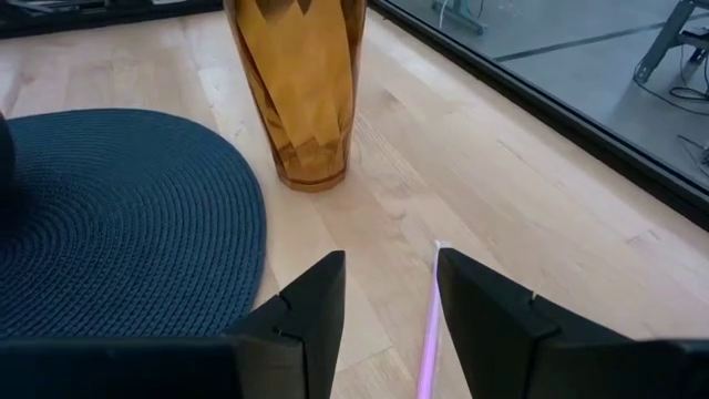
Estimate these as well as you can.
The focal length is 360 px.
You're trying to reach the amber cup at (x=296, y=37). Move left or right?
Looks like left.
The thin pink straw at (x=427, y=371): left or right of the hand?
Right!
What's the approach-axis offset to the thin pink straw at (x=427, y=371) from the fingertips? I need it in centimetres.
Close to 5.0 centimetres.
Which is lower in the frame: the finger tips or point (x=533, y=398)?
Point (x=533, y=398) is lower in the frame.
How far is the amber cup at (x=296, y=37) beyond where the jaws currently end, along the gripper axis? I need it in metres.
I'd say 0.118 metres.
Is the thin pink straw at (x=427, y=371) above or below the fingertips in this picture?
In the picture, the thin pink straw at (x=427, y=371) is below the fingertips.
